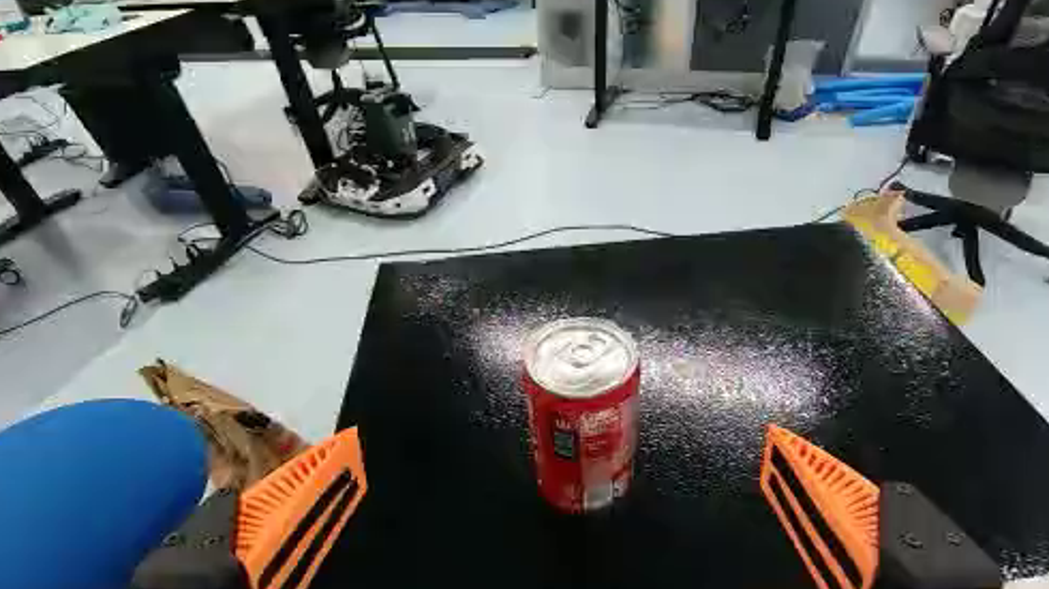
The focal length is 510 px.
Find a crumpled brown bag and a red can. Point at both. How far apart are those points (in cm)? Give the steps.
Crumpled brown bag: pixel (221, 423), depth ≈ 99.8 cm
Red can: pixel (585, 427), depth ≈ 24.3 cm
Offset in the image plane ≈ 68.4 cm
Depth offset = 99.8 - 24.3 = 75.5 cm
Distance = sqrt(offset in the image plane^2 + depth offset^2) = sqrt(68.4^2 + 75.5^2) = 101.9 cm
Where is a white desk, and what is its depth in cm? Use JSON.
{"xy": [33, 46], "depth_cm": 128.9}
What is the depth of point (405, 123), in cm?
208.3
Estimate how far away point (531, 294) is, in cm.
44.2
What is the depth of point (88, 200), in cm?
243.0
